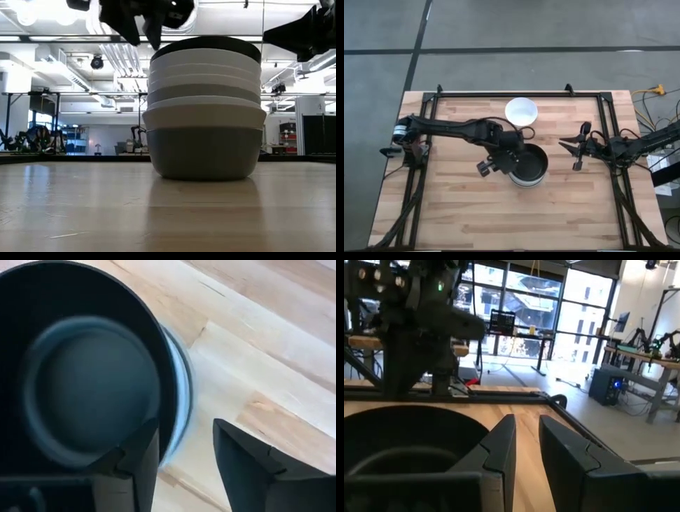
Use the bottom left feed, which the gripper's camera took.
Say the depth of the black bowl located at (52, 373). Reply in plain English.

From the lens, the black bowl located at (52, 373) is about 21.0 cm away.

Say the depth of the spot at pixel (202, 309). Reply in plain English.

From the lens, the spot at pixel (202, 309) is about 27.3 cm away.

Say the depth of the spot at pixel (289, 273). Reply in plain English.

From the lens, the spot at pixel (289, 273) is about 25.7 cm away.

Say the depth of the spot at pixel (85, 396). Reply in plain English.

From the lens, the spot at pixel (85, 396) is about 21.0 cm away.

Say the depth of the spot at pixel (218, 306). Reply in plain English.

From the lens, the spot at pixel (218, 306) is about 27.0 cm away.

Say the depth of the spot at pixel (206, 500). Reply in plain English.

From the lens, the spot at pixel (206, 500) is about 26.8 cm away.

